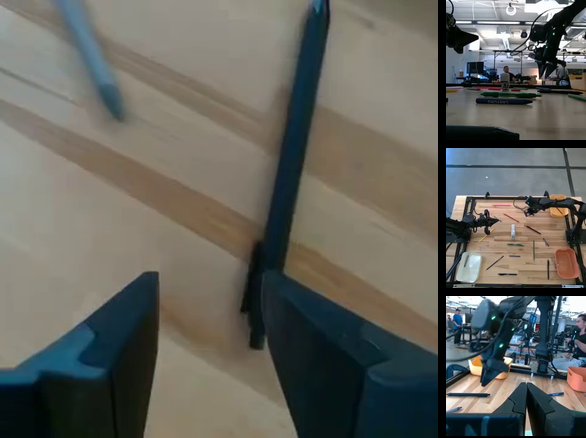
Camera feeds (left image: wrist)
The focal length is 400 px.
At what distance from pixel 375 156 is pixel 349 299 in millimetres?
60

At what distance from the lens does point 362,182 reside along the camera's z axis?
0.555ft

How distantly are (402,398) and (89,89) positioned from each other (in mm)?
158

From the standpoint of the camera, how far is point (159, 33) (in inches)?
6.56

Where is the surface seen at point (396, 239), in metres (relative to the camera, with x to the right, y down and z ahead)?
(0.072, 0.008, 0.169)

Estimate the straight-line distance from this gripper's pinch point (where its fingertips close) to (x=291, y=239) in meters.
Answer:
0.066

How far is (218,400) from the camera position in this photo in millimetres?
165

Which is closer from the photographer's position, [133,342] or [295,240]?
[133,342]

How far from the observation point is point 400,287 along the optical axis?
0.169 m

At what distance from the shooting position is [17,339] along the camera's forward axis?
16.1 centimetres

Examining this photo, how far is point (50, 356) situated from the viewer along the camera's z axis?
0.059m

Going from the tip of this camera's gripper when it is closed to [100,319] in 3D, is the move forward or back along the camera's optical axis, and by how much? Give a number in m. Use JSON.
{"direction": "back", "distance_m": 0.037}

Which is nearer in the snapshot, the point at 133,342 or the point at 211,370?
the point at 133,342

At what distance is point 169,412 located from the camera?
0.164m

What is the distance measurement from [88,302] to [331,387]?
0.392 ft

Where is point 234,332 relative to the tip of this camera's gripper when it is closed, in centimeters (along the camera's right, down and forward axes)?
(0.7, 2.8, 5.6)

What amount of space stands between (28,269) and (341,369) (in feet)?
0.458

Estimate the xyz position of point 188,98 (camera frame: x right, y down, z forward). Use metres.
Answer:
(-0.013, -0.051, 0.167)

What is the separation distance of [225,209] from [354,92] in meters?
0.072

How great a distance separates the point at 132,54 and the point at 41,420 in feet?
0.525

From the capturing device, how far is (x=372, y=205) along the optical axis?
0.169 m

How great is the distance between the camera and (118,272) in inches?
6.45

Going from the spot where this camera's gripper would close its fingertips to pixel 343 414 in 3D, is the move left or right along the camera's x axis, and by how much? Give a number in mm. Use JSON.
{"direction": "right", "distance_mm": 21}

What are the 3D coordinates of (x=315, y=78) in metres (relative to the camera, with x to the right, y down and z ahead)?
(0.039, -0.058, 0.168)
